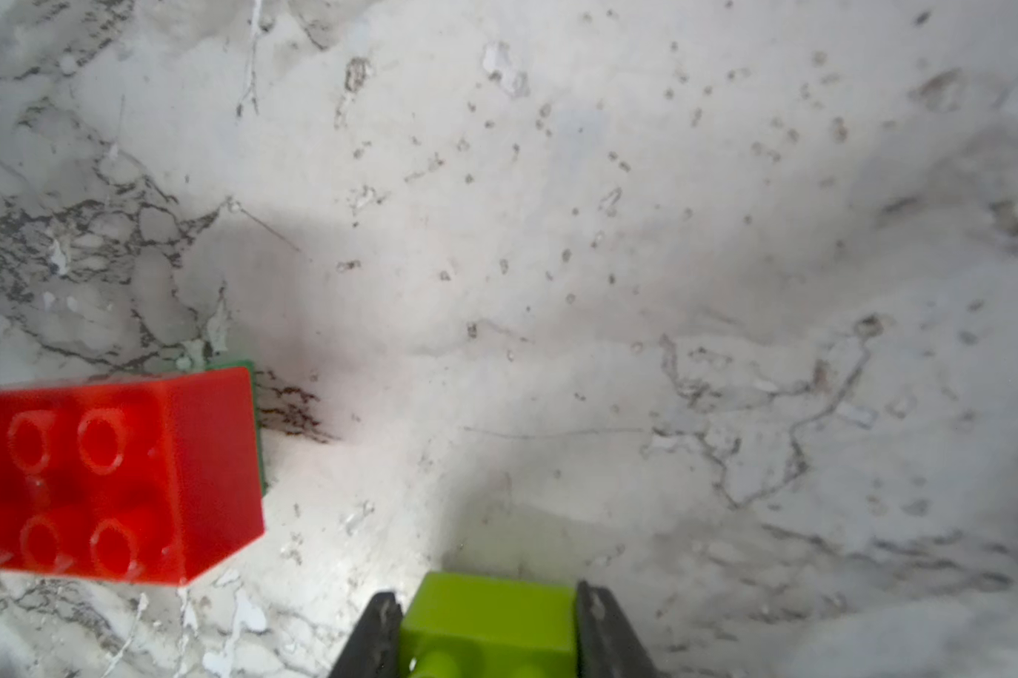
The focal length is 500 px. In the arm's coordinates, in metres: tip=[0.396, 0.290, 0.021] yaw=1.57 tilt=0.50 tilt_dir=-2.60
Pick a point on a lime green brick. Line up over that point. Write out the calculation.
Lime green brick: at (485, 633)
Where the gripper would land: (480, 623)
Error right in the picture ~ 0.005 m
Error up in the picture ~ 0.008 m (measured parallel to the ground, though from here the point appears below the landing spot)
Picture right, in the arm's axes = (cos(yaw), sin(yaw)) = (cos(1.57), sin(1.57)) = (0.001, 1.000)
Picture up, in the arm's axes = (-sin(yaw), cos(yaw)) = (-1.000, 0.001)
Move = error right * picture right + error up * picture up = 0.005 * (0.001, 1.000) + 0.008 * (-1.000, 0.001) = (-0.008, 0.005) m
New position = tip + move = (0.396, 0.290) + (-0.008, 0.005) = (0.388, 0.295) m
Distance to move = sqrt((-0.008)**2 + 0.005**2) = 0.009 m
Lined up before the move (within 0.02 m)? 0.009 < 0.02, so yes
